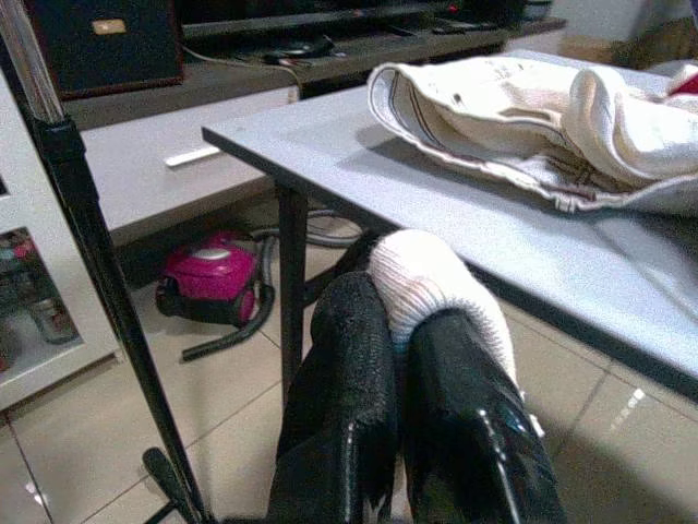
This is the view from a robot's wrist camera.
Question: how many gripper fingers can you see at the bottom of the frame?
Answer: There are two gripper fingers.

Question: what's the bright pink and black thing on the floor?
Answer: It's a vacuum cleaner with a hose.

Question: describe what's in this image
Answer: A gripper with one black and one white padded tip is in front of a grey table with cream fabric on it, with a vacuum cleaner on the tiled floor and a low cabinet behind.

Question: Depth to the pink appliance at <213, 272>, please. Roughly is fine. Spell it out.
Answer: One thousand one hundred thirteen millimetres.

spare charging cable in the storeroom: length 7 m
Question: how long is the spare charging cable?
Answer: 7 m

